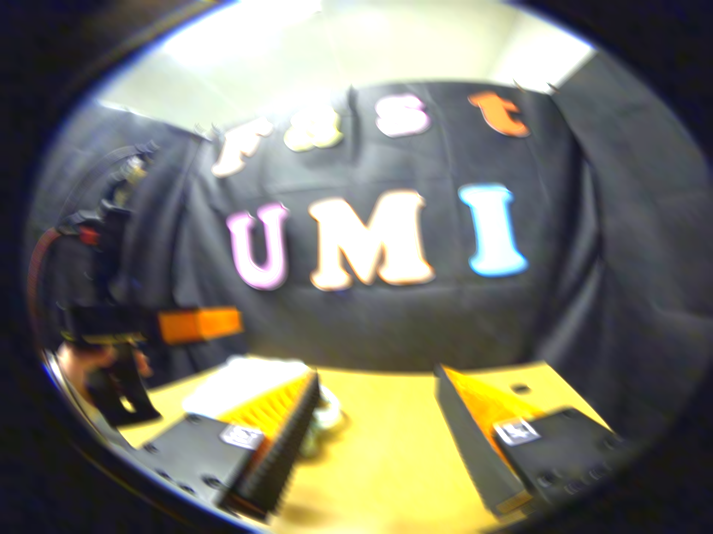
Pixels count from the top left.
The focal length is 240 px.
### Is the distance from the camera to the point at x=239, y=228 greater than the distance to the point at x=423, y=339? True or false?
True.

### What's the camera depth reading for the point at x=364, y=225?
0.748 metres.

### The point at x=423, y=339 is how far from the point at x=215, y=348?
0.935 metres.

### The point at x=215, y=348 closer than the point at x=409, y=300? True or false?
False.

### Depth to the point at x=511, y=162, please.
0.652 metres.

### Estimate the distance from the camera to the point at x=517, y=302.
0.570 metres.

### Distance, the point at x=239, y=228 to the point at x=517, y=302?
1.017 metres.

